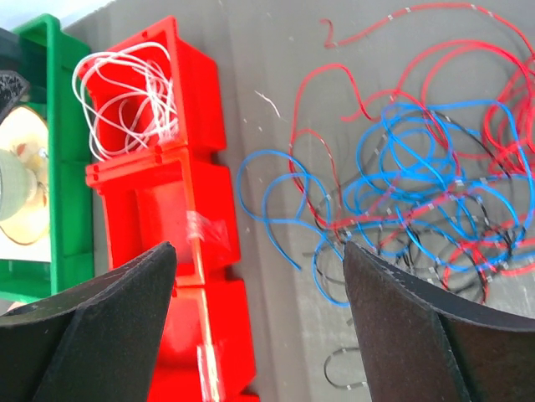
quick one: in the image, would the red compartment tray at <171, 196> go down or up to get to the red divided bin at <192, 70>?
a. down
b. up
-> b
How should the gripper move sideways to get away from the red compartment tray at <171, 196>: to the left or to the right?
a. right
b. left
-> a
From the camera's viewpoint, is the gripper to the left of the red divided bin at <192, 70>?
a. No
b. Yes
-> a
